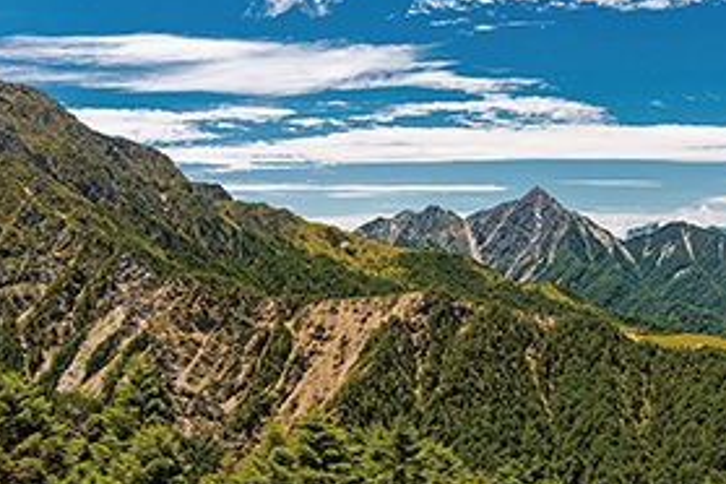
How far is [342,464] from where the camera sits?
57.2 meters

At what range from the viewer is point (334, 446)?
2243 inches

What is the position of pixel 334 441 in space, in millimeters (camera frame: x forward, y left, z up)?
(57456, 2720, -17084)

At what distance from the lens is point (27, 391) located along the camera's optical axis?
167 feet

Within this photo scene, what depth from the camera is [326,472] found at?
2153 inches

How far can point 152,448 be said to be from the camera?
54097 mm

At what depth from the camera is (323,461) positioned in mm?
56588

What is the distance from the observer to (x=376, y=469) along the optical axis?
66419 millimetres

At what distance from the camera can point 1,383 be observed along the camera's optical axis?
49957 millimetres

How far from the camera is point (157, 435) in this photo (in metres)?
56.7
